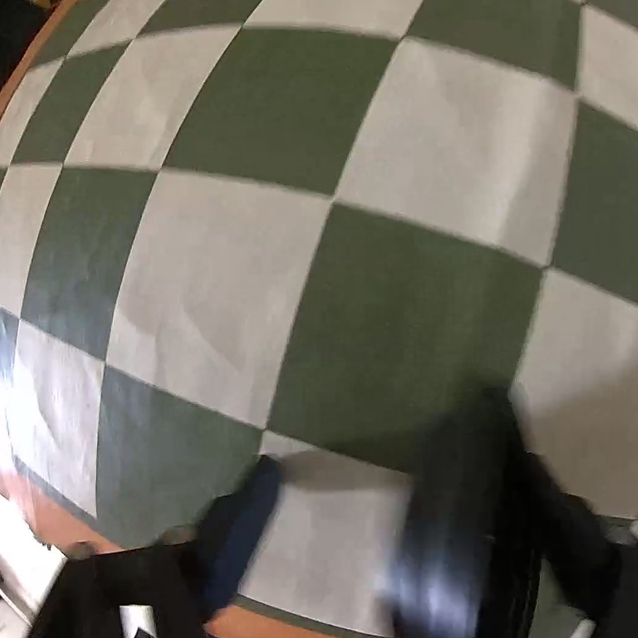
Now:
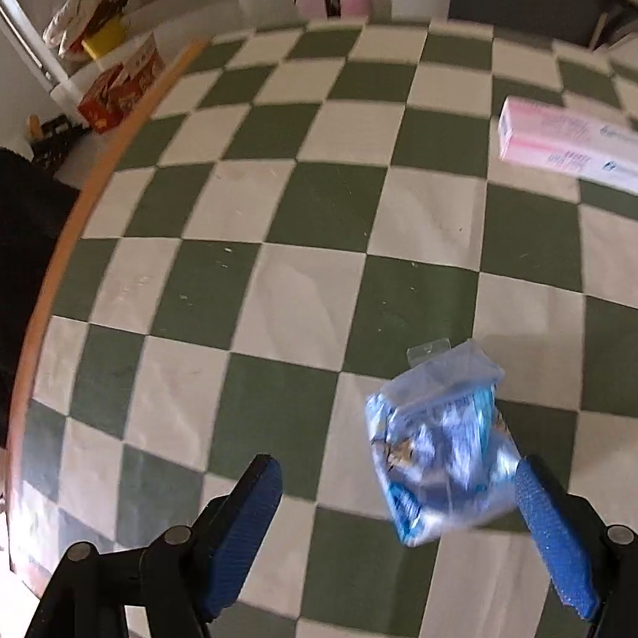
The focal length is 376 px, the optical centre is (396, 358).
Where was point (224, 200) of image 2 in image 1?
out of view
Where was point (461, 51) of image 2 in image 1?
out of view
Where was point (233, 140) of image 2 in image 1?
out of view
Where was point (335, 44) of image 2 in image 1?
out of view
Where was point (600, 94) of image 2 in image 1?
out of view
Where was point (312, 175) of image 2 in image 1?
out of view
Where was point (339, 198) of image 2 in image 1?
out of view
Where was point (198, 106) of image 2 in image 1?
out of view
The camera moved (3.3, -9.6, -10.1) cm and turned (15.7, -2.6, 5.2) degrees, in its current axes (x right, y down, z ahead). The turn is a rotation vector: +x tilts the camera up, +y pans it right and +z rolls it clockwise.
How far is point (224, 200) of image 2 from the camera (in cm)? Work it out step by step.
Same point in image 1: out of view, so can't triangulate
Estimated depth ≈ 26.8 cm
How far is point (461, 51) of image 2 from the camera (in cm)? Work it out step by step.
Same point in image 1: out of view, so can't triangulate
Estimated depth ≈ 31.7 cm
